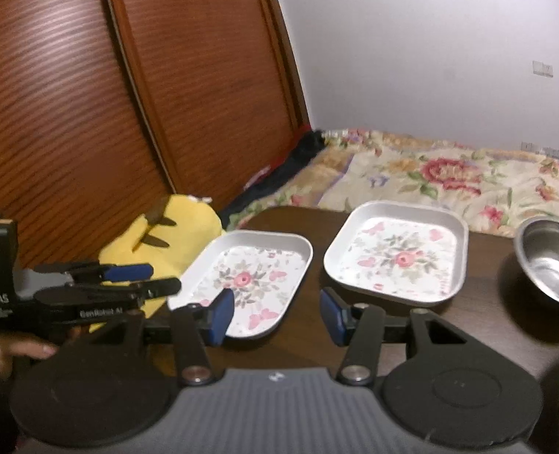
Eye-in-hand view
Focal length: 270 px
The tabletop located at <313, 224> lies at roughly 14.2 inches from the camera.
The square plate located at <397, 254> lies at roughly 10.6 inches from the camera.
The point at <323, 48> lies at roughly 65.0 inches from the camera.
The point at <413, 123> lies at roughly 64.4 inches from the camera.
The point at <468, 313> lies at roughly 7.5 inches from the camera.
